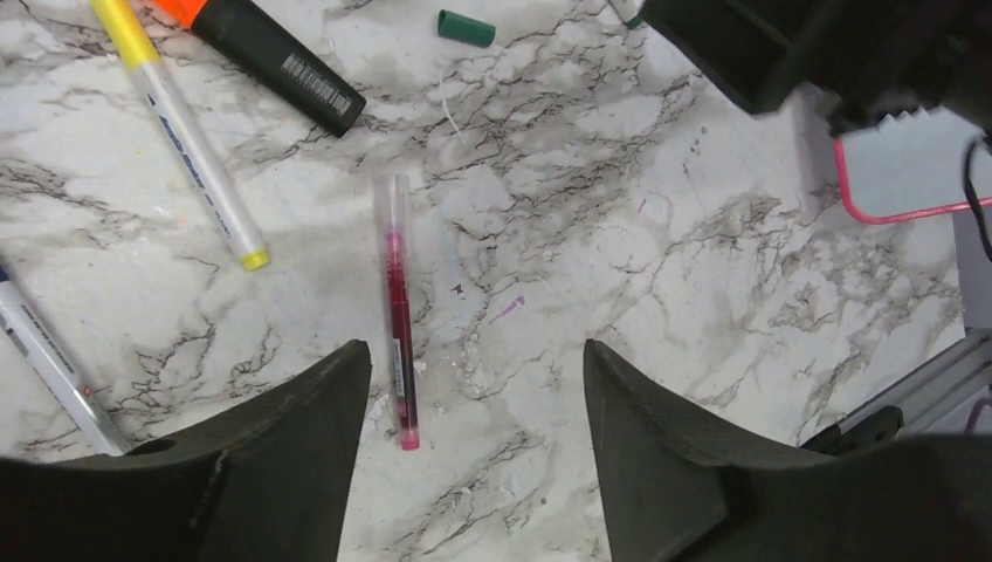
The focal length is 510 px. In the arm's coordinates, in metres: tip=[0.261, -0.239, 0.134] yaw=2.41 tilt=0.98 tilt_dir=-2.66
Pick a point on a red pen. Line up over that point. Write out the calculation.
Red pen: at (399, 310)
Where the gripper would land: (372, 327)
Error right in the image ≈ 0.012 m
Error up in the image ≈ 0.009 m
Image right, in the arm's axes = (cos(yaw), sin(yaw)) = (cos(2.41), sin(2.41)) = (-0.744, 0.668)
Image up, in the arm's axes = (-sin(yaw), cos(yaw)) = (-0.668, -0.744)
Move = error right × image right + error up × image up = 0.012 × (-0.744, 0.668) + 0.009 × (-0.668, -0.744) = (-0.015, 0.001) m
Goal = tip + move = (0.261, -0.239) + (-0.015, 0.001) = (0.246, -0.238) m
Distance to move = √((-0.015)² + 0.001²) = 0.015 m
Lined up already (within 0.02 m)? 0.015 < 0.02, so yes
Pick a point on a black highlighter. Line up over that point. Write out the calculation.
Black highlighter: at (266, 61)
Where the gripper would land: (372, 327)
Error right in the image ≈ -0.052 m
Error up in the image ≈ 0.119 m
Image right, in the arm's axes = (cos(yaw), sin(yaw)) = (cos(2.41), sin(2.41)) = (-0.744, 0.668)
Image up, in the arm's axes = (-sin(yaw), cos(yaw)) = (-0.668, -0.744)
Move = error right × image right + error up × image up = -0.052 × (-0.744, 0.668) + 0.119 × (-0.668, -0.744) = (-0.041, -0.123) m
Goal = tip + move = (0.261, -0.239) + (-0.041, -0.123) = (0.220, -0.362) m
Distance to move = √((-0.041)² + (-0.123)²) = 0.130 m
Lined up already (within 0.02 m)? 0.130 ≥ 0.02, so no
